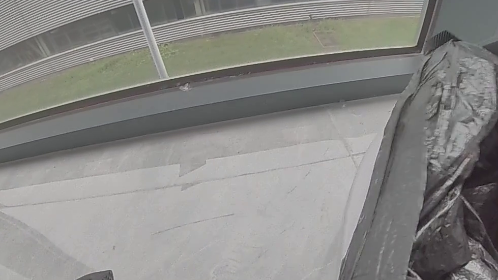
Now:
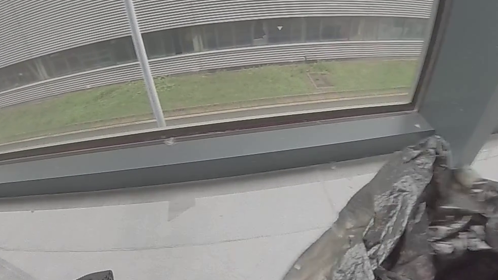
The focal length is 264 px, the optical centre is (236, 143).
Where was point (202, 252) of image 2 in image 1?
[223, 185]
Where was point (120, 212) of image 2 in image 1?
[142, 156]
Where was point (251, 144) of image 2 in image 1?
[264, 84]
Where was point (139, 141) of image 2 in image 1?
[155, 90]
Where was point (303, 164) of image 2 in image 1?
[314, 103]
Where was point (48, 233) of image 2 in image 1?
[73, 183]
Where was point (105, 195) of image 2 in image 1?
[126, 143]
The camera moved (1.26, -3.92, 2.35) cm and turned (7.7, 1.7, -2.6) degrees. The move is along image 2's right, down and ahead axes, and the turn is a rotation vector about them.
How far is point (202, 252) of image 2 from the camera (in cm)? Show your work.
Same point in image 1: (223, 185)
Lens distortion: too large to triangulate
Depth: about 34.8 cm
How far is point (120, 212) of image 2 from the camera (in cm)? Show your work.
Same point in image 1: (142, 156)
Lens distortion: too large to triangulate
Depth: about 40.6 cm
